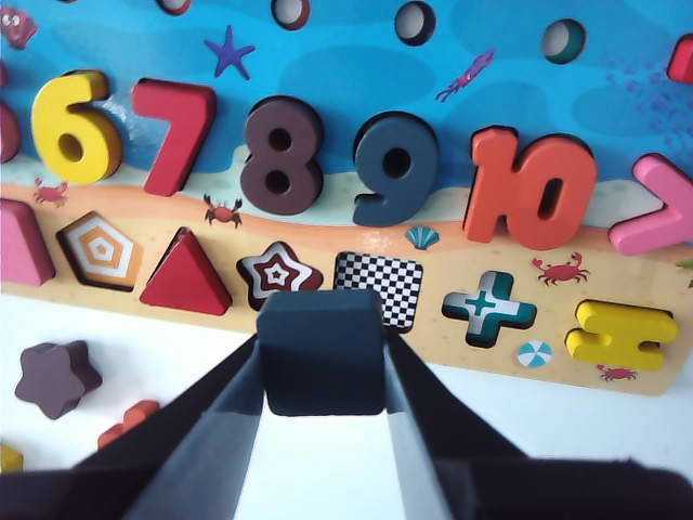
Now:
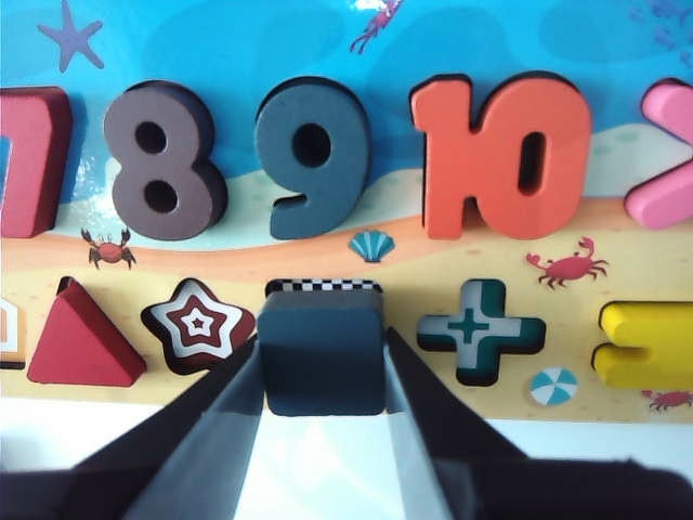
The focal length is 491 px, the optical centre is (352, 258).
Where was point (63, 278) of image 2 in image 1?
[180, 228]
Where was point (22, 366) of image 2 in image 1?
[130, 290]
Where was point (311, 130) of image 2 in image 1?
[398, 152]
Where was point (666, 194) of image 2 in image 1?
[638, 232]
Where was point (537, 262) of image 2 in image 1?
[539, 265]
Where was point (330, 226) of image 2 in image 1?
[397, 221]
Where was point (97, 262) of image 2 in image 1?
[211, 220]
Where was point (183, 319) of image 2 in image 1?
[266, 270]
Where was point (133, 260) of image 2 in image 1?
[240, 222]
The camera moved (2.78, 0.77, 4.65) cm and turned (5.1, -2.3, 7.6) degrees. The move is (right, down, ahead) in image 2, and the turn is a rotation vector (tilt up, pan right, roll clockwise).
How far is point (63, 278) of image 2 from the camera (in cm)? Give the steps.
Same point in image 1: (180, 228)
Lens distortion: small
With the camera's turn undone = (180, 228) rotated by (-5.1, 2.3, -7.6) degrees = (202, 293)
Disparity in x = 202 - 63 = 139 px
Pixels from centre = 202 - 352 = -150 px
Depth = (focal length × move right - pixels from centre × move ahead) / disparity = (491 × 2.78 - (-150) × 4.65) / 139 = (1364.98 - (-697.5)) / 139 = 2062.48 / 139 = 14.8 cm
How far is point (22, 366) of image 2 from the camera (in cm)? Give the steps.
Same point in image 1: (130, 290)
Lens distortion: small
With the camera's turn undone = (130, 290) rotated by (-5.1, 2.3, -7.6) degrees = (160, 361)
Disparity in x = 160 - 22 = 138 px
Pixels from centre = 160 - 352 = -192 px
Depth = (focal length × move right - pixels from centre × move ahead) / disparity = (491 × 2.78 - (-192) × 4.65) / 138 = (1364.98 - (-892.8)) / 138 = 2257.78 / 138 = 16.4 cm
